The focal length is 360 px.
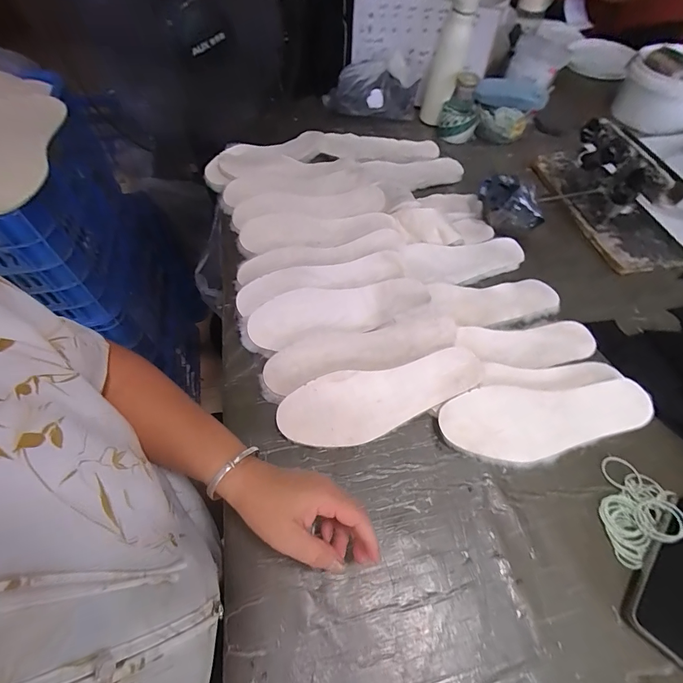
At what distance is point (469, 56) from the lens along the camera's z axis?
2.507ft

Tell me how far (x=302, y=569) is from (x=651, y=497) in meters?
0.404

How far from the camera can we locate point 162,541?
0.265 metres

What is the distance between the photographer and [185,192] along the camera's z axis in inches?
40.48

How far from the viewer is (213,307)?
819 mm

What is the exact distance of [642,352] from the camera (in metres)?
0.531

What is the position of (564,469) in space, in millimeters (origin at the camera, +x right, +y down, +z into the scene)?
(272, 156, 439)

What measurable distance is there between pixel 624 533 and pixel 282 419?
40.2cm

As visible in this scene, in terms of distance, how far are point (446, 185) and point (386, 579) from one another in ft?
2.283

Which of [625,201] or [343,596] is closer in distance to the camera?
[343,596]

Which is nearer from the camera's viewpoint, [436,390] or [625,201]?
[436,390]

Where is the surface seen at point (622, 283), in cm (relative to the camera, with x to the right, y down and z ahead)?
(47.6, -9.8, 61.1)

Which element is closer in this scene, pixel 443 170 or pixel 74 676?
pixel 74 676

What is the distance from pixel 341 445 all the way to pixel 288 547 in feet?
0.474

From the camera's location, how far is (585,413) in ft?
1.466

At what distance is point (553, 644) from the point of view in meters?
0.345

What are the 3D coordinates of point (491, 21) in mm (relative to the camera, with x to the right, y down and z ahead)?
(300, -641, 722)

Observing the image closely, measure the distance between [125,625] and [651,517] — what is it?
51.2cm

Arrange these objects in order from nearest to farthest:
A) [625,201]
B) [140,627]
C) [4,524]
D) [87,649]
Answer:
[4,524] < [87,649] < [140,627] < [625,201]

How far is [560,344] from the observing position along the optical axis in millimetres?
518

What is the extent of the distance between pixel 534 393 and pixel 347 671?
36.1cm

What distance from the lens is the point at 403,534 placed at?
395 millimetres

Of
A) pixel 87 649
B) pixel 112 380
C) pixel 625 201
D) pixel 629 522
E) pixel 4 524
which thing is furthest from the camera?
pixel 625 201
